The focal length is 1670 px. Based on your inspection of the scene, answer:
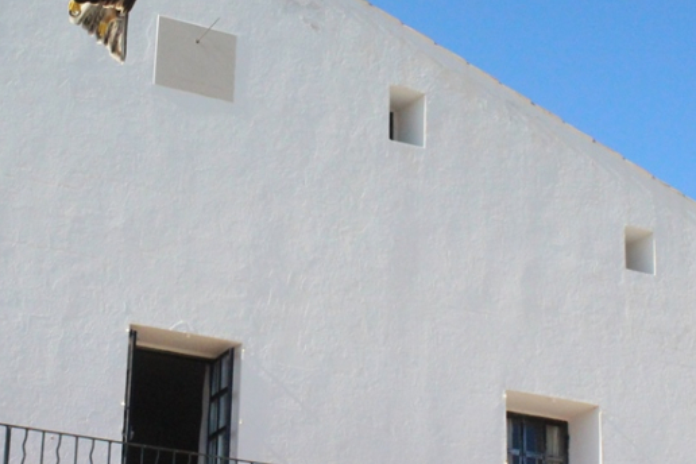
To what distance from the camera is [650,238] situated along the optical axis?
14872 mm

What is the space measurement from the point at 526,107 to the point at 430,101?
3.14 feet

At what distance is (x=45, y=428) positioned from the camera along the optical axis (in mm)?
11507

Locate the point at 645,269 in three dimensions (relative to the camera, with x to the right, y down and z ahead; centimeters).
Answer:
(259, 32, 1481)

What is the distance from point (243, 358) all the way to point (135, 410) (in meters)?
1.96

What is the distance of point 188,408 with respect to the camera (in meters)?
13.6

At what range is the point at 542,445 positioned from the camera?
14108mm

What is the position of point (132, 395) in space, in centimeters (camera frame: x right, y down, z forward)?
(-180, 137, 1391)

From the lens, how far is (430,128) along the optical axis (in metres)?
14.0

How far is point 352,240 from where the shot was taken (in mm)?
13265

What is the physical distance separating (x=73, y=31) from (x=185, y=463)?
11.8 ft

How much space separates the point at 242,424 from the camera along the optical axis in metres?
12.2

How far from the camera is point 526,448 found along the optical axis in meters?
14.0

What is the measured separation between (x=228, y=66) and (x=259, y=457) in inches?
123

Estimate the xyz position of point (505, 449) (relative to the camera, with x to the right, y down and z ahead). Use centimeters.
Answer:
(124, 172, 1339)

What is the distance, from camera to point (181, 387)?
1351 cm

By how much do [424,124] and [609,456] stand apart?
3107 millimetres

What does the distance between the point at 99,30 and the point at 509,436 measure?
655 cm
